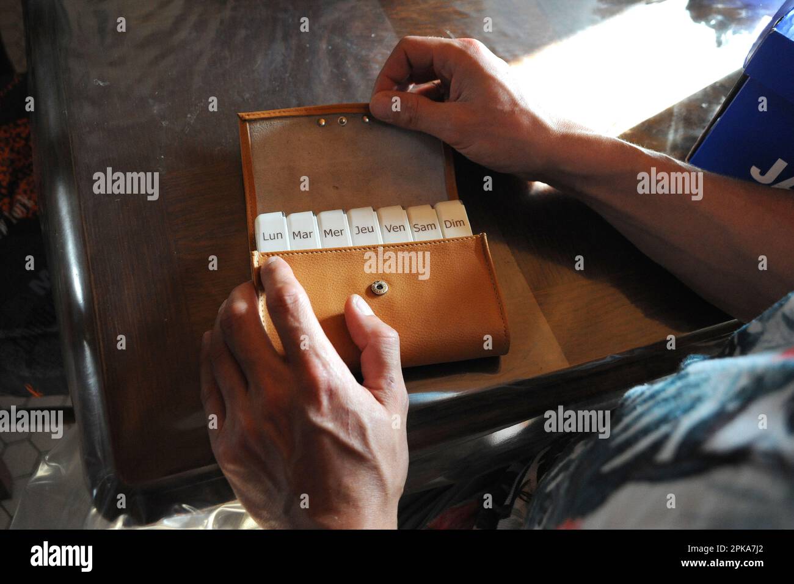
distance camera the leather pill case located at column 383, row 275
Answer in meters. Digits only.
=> 0.440
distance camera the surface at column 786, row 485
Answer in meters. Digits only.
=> 0.282
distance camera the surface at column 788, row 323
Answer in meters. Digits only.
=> 0.359
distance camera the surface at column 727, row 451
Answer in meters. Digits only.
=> 0.292
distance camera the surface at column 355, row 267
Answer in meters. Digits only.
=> 0.439
